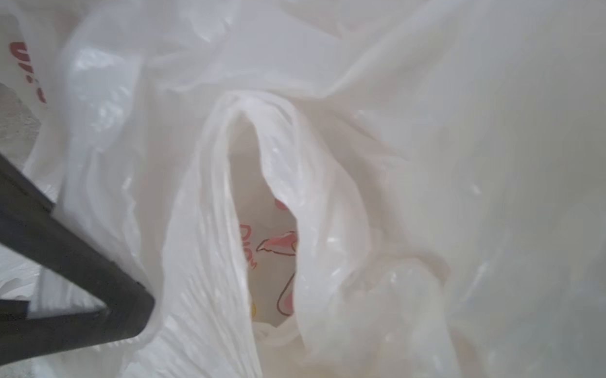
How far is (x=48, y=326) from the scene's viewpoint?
0.10 meters

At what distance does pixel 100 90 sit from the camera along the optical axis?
0.332 feet

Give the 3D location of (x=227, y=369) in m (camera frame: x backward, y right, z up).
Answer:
(-0.104, -0.025, -0.056)

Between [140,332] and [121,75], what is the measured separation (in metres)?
0.08

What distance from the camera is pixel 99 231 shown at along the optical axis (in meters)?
0.11

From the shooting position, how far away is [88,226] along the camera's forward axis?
108 mm

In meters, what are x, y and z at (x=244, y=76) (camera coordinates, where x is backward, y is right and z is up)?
(-0.102, -0.017, 0.031)

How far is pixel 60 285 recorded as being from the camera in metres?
0.11

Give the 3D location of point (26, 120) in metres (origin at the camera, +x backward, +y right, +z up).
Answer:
(-0.296, -0.241, 0.054)

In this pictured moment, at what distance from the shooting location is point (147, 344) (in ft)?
0.37

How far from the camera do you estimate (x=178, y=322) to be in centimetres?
11.2

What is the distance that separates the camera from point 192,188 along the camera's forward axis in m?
0.10

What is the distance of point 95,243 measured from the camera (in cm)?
10.8
